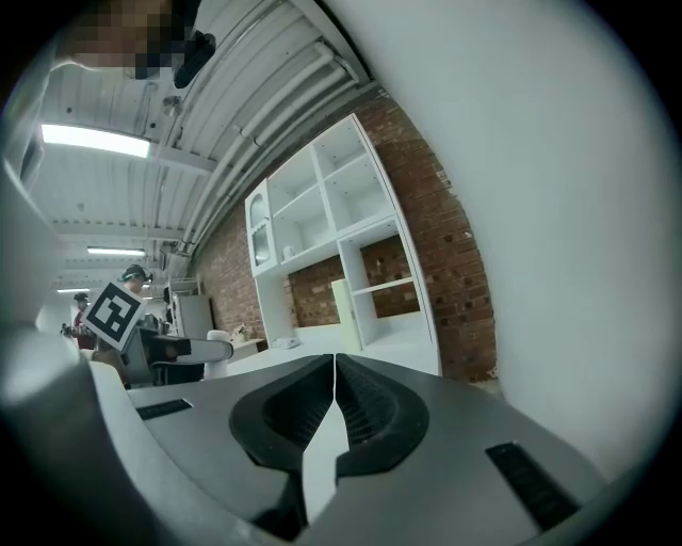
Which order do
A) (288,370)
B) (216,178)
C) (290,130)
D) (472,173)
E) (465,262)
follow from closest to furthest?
1. (288,370)
2. (472,173)
3. (465,262)
4. (290,130)
5. (216,178)

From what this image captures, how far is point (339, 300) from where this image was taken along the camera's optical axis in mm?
677

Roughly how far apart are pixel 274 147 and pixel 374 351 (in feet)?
5.980

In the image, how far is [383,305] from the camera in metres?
0.901

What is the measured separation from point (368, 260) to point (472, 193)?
62.9 centimetres

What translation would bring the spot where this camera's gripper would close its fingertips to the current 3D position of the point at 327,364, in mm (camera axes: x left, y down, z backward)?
(1, 5, 12)

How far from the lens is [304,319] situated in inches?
47.31

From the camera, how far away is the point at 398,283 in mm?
594

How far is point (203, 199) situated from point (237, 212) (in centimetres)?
46.7

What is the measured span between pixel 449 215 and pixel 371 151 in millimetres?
498

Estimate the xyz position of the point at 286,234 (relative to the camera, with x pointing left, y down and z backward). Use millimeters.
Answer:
(353, -257, -992)

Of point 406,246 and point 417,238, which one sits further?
point 417,238

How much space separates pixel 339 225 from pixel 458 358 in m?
0.931

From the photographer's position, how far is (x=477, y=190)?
478mm

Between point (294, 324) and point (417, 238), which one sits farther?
point (294, 324)

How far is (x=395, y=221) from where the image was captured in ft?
1.878

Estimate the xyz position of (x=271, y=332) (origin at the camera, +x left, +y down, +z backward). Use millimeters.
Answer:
(467, 391, -997)

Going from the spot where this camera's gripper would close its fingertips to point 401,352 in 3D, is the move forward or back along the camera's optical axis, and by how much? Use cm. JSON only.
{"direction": "forward", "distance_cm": 41.3}

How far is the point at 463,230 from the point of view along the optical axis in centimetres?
68.2

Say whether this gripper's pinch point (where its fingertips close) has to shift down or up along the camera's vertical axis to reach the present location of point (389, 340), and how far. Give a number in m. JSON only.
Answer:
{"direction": "down", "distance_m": 0.239}

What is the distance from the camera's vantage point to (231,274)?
178.0 centimetres

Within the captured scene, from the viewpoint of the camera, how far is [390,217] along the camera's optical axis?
580 millimetres

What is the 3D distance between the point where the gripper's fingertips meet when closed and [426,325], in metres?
0.532

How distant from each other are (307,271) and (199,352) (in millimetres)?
1035

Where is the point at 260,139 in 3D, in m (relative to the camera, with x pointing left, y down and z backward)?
(0.702, -1.180, -1.078)

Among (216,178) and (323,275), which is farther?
(216,178)

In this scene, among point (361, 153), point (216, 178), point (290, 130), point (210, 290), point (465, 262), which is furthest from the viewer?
point (210, 290)
